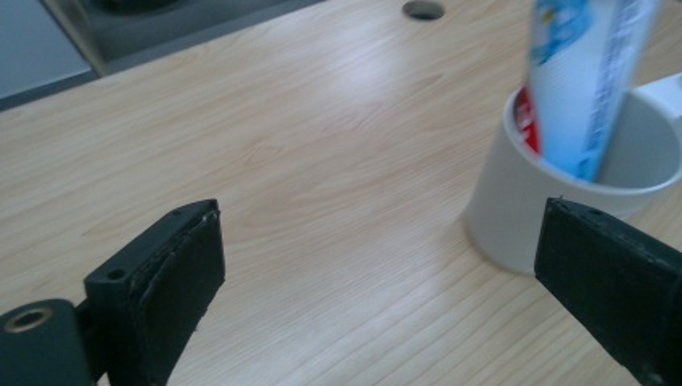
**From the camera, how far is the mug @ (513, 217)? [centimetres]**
Estimated at 18.2 centimetres.

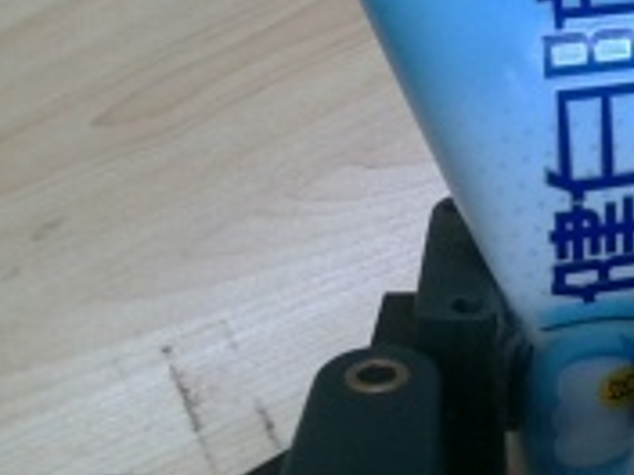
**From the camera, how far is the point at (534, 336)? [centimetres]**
Estimated at 8.3 centimetres.

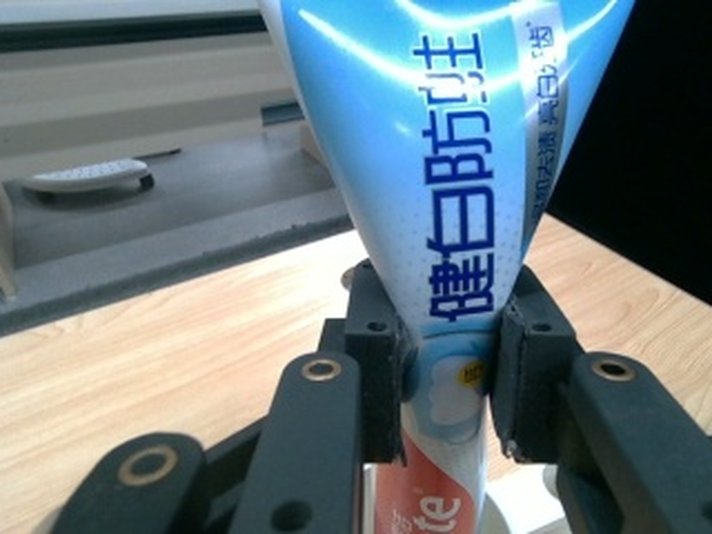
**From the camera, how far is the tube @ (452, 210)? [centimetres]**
Estimated at 7.6 centimetres.

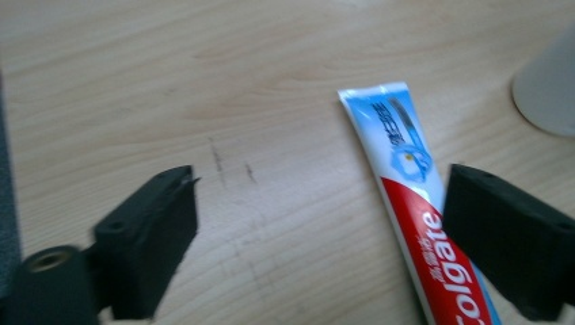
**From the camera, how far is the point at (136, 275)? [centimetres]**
Estimated at 6.3 centimetres.

